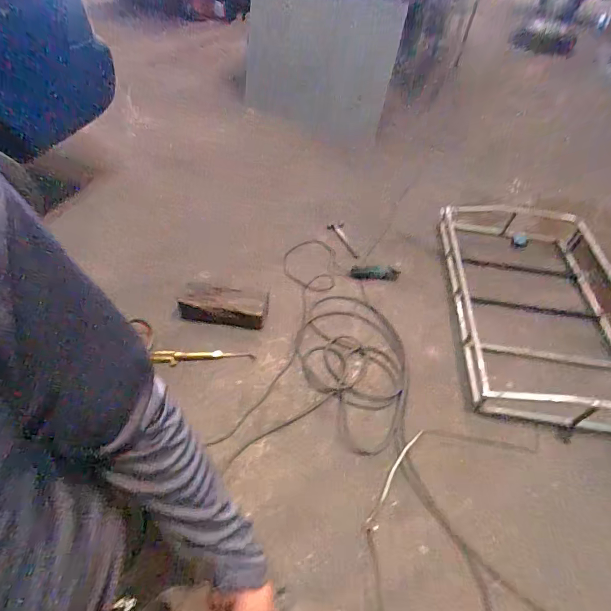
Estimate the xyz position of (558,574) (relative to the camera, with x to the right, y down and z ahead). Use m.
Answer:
(0.797, 0.849, 1.171)

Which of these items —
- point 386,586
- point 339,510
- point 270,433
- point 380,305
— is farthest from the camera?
point 380,305

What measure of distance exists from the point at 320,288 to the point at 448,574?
1294mm

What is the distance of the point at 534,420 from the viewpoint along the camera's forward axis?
1.500 m

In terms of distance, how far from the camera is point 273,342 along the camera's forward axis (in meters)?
1.714

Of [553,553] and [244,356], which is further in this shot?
[244,356]

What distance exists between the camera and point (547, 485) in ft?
4.341

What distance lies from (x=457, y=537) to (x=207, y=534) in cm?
118.3

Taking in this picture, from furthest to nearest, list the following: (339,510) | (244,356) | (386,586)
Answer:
(244,356) > (339,510) > (386,586)

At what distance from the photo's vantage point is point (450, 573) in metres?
1.194

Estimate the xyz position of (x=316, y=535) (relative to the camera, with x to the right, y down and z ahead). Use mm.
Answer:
(36, 754, 1218)

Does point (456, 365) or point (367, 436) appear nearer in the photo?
point (367, 436)

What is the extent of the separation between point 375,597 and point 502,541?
0.473 meters

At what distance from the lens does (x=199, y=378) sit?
1575 mm

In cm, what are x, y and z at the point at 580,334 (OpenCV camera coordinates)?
(145.4, 15.1, 196.2)

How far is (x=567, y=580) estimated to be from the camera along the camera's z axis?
45.53 inches

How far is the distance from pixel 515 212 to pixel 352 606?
219.5cm

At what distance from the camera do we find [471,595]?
3.801ft

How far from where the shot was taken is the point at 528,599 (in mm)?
1141

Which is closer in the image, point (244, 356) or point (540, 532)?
point (540, 532)

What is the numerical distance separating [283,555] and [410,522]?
44.1 centimetres

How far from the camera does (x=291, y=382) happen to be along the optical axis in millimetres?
1579

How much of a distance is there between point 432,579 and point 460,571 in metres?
0.100
